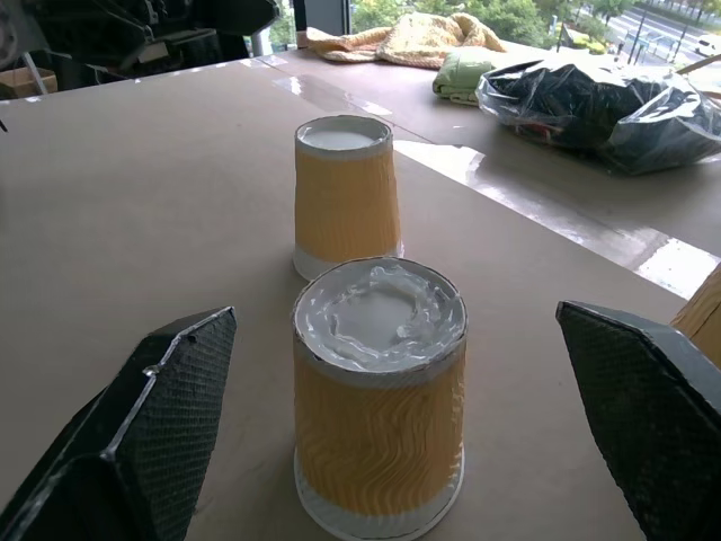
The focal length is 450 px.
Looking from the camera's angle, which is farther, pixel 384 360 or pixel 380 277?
pixel 380 277

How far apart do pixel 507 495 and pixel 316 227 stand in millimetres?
168

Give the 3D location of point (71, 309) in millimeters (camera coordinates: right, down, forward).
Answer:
(-171, 24, 267)

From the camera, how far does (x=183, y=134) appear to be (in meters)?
0.47

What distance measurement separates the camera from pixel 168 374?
71 millimetres

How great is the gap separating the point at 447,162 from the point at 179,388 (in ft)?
1.18

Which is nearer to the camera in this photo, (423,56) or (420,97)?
(420,97)

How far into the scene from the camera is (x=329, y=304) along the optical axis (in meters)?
0.15

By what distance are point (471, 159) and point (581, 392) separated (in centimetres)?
33.9

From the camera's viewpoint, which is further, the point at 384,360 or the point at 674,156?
the point at 674,156

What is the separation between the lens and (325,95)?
0.55 meters

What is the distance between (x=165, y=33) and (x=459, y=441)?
10.24 inches

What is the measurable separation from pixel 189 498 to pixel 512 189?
1.098 ft

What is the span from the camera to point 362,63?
677 mm

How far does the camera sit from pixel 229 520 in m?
0.17

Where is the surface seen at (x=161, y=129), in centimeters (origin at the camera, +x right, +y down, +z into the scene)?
(-21.0, -15.2, 48.3)

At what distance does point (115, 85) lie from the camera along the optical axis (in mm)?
620

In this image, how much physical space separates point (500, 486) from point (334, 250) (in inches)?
5.94

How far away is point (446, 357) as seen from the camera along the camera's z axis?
12.8 cm

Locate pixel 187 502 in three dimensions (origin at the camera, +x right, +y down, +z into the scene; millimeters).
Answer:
(-28, 38, 73)

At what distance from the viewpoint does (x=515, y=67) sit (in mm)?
435

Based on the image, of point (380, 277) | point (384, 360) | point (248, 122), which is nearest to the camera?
point (384, 360)

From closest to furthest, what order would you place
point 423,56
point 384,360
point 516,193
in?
point 384,360 → point 516,193 → point 423,56
